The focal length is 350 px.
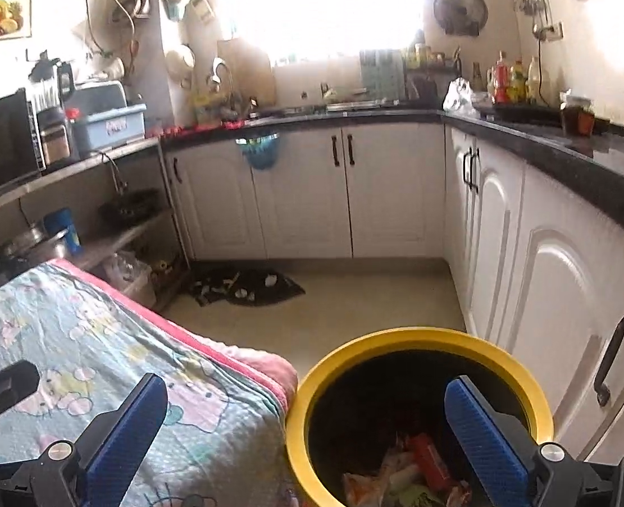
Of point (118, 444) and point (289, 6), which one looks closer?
point (118, 444)

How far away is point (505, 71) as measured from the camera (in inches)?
46.72

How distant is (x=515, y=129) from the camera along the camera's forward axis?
0.521 m

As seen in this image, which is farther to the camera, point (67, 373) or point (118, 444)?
point (67, 373)

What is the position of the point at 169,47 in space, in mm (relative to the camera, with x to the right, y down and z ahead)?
(-793, -1196, 1592)

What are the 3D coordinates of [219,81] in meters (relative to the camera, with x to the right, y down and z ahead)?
(-0.454, -0.875, 1.537)

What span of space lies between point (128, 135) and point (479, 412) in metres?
1.638

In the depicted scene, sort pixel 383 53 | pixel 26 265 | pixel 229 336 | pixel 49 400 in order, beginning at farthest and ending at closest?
pixel 383 53
pixel 229 336
pixel 26 265
pixel 49 400

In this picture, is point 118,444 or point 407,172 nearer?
point 118,444

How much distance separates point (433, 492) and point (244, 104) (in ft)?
6.350

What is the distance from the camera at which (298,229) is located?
156.3cm

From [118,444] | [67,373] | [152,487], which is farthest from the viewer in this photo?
[67,373]

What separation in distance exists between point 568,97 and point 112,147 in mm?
1576

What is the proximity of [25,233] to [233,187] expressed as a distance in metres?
0.926

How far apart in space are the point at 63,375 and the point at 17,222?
1.212 m

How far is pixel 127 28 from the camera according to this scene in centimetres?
139.8

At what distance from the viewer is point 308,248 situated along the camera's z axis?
1.597m

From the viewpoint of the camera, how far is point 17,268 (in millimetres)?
837

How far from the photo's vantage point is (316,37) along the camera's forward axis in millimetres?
1706

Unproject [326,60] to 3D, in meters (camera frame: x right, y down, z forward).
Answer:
(0.081, -1.077, 1.708)

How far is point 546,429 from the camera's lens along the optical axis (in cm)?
24.0

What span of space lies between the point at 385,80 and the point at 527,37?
33.10 inches

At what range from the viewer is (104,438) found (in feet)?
0.220
